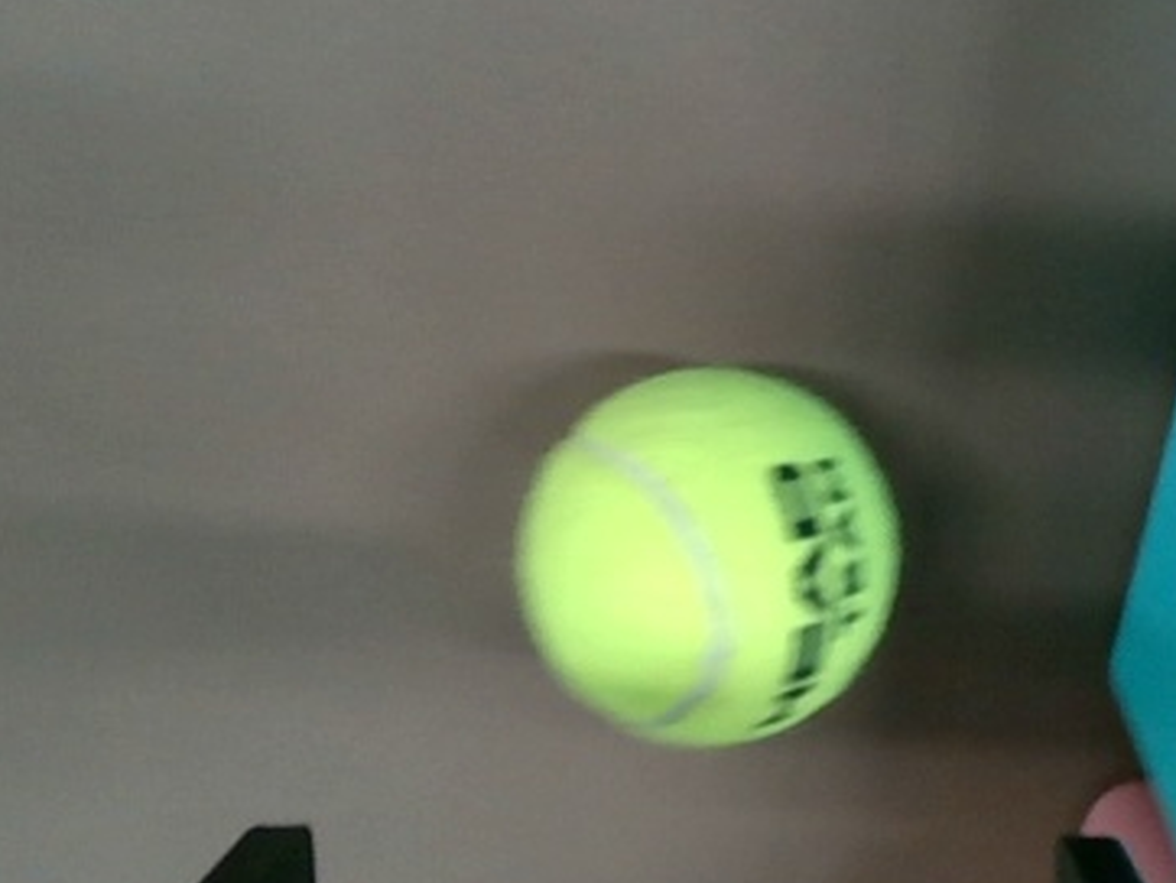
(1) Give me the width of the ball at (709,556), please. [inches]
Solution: 2.6 inches
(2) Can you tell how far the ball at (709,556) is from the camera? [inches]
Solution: 7.9 inches
